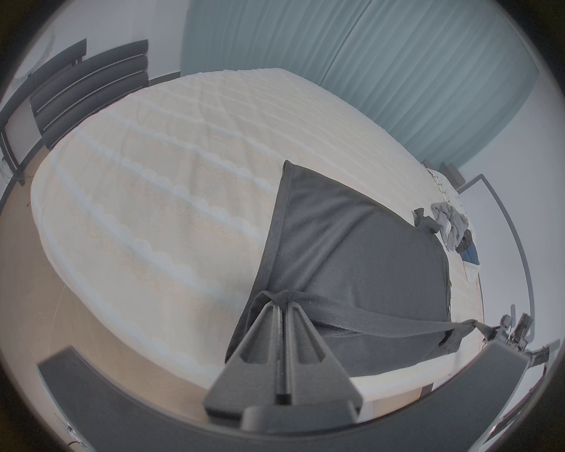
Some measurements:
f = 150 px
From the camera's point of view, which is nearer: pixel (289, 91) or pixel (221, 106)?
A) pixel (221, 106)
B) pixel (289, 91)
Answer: A
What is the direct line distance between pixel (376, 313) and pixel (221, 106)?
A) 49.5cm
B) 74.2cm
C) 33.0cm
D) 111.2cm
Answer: A
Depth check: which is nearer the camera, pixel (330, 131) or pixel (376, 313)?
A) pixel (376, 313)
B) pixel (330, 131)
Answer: A
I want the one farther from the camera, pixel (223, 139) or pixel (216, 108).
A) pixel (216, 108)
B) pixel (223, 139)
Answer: A
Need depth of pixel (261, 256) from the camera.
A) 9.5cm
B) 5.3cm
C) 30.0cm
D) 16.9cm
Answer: D
